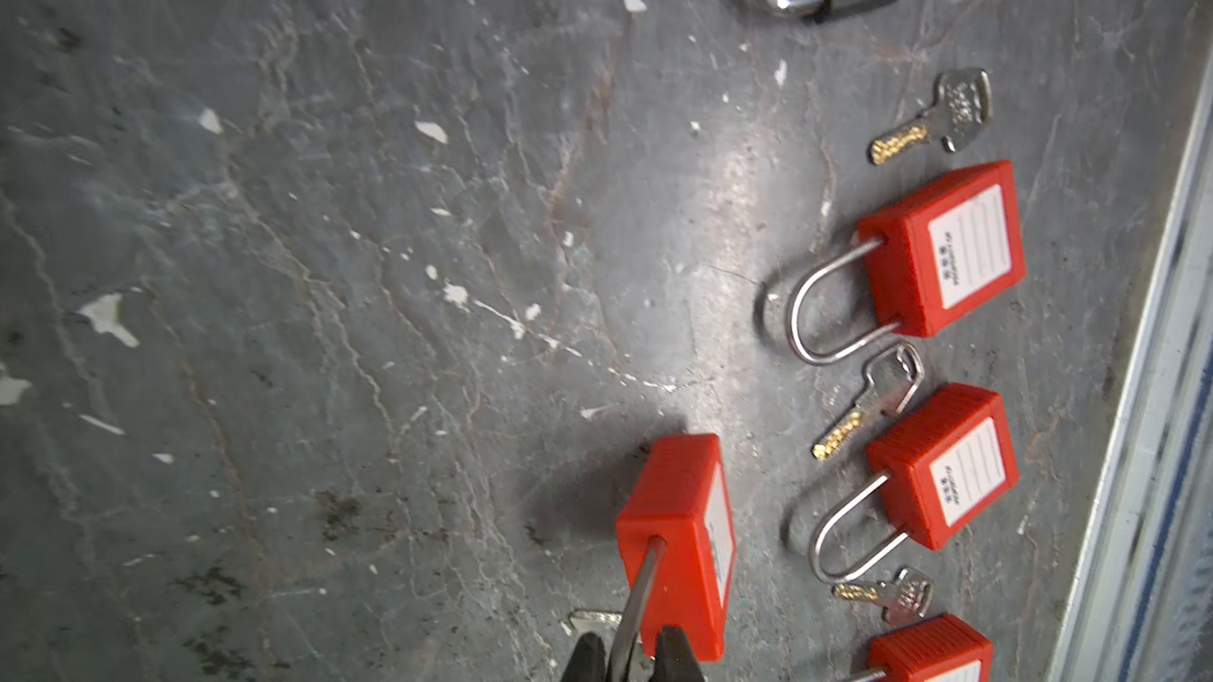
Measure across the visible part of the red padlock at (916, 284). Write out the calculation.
Actual size ≈ 4.0 cm
Edge pixels: (878, 213), (941, 329)
Apparent size = √((941 − 878)² + (329 − 213)²) = 132 px
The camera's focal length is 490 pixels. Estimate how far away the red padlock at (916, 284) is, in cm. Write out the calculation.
Distance = focal length × actual size / apparent size = 490 × 4.0 / 132 = 14.8 cm
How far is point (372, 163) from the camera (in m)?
0.118
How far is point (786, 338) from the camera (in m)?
0.164
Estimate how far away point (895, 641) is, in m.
0.202
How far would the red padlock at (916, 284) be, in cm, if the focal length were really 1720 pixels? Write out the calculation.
Distance = focal length × actual size / apparent size = 1720 × 4.0 / 132 = 52.1 cm
